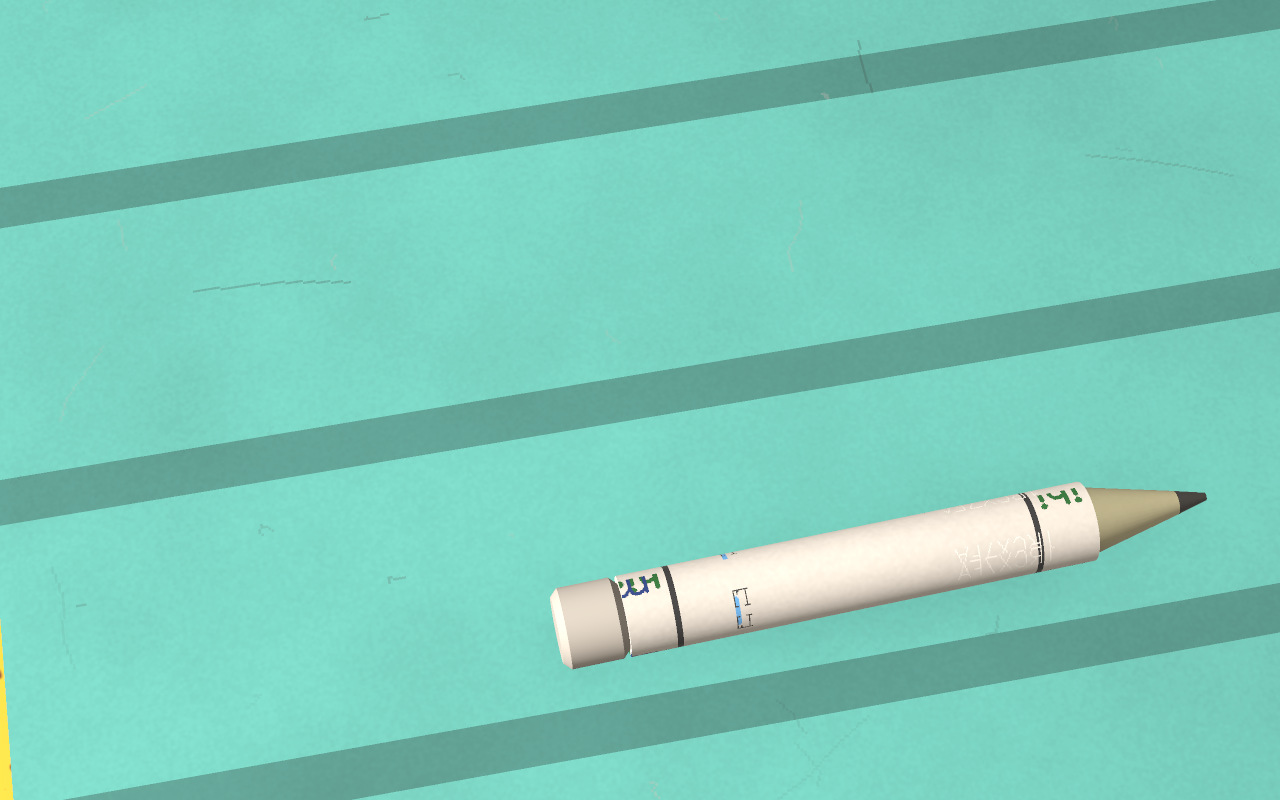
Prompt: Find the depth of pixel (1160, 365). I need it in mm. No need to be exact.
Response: 316 mm

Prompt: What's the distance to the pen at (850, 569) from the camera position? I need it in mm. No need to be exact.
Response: 292 mm

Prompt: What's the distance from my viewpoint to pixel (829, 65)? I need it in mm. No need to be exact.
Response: 337 mm

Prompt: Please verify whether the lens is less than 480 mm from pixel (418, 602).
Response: yep

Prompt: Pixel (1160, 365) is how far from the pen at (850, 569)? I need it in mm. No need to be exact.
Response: 59 mm

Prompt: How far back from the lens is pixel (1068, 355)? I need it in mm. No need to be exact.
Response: 317 mm

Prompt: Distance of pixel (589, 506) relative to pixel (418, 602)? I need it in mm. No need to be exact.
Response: 27 mm

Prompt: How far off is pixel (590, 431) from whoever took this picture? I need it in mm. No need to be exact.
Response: 311 mm

